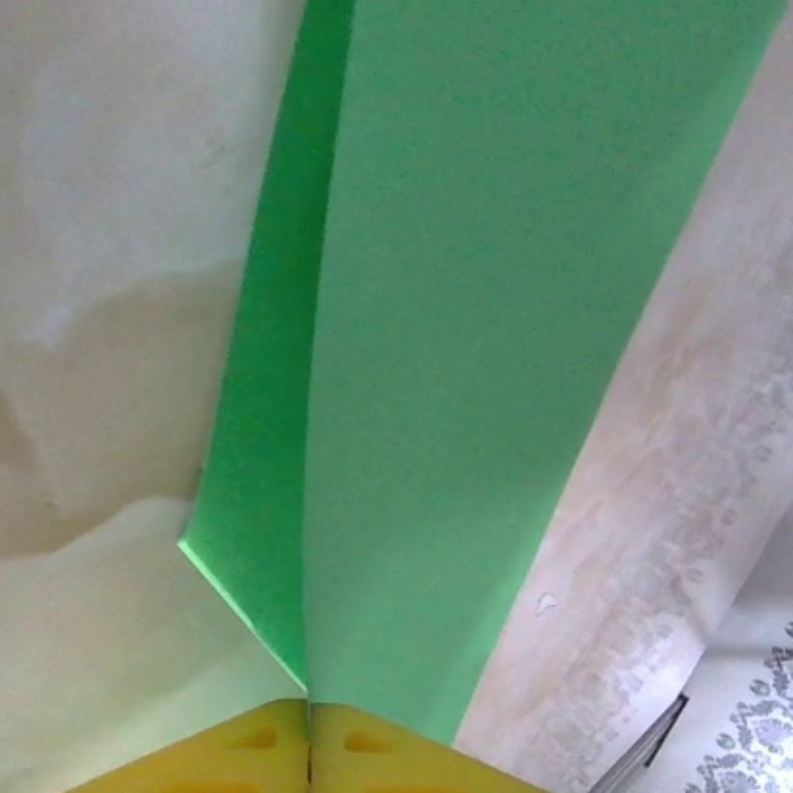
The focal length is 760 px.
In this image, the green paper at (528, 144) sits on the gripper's right.
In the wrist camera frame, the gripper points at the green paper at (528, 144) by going up.
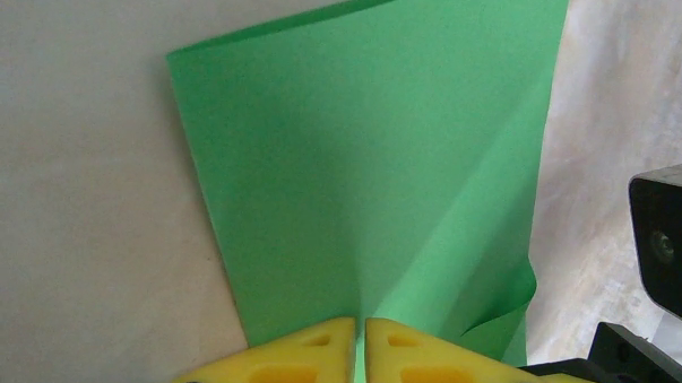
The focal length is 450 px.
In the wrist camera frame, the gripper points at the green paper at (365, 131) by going up.
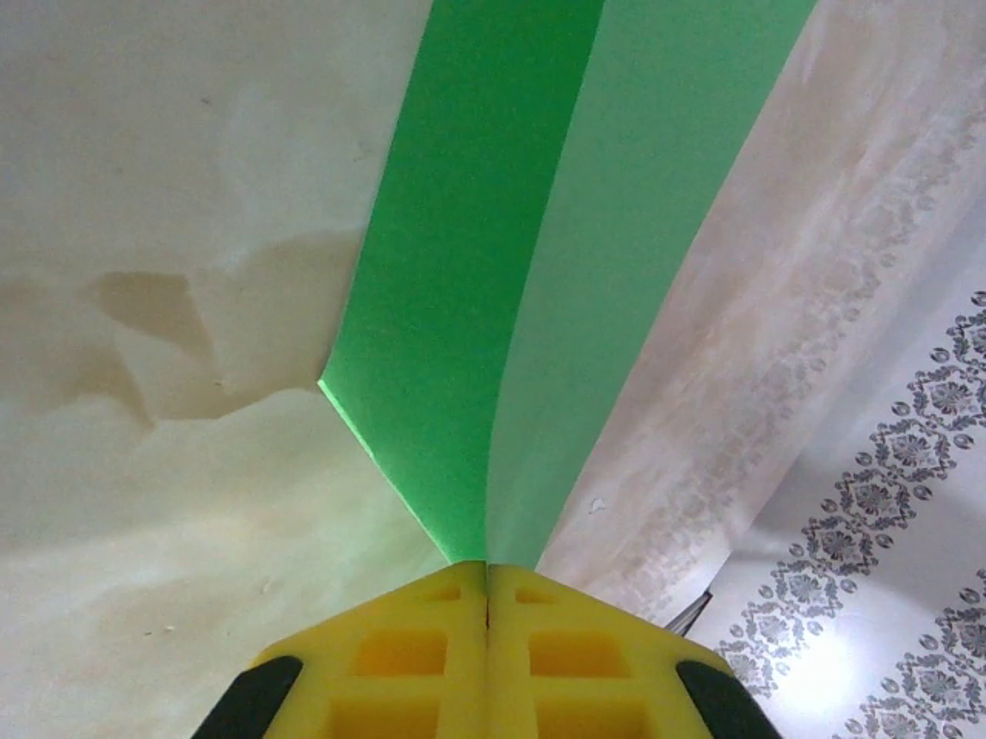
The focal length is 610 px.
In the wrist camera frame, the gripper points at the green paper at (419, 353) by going up.
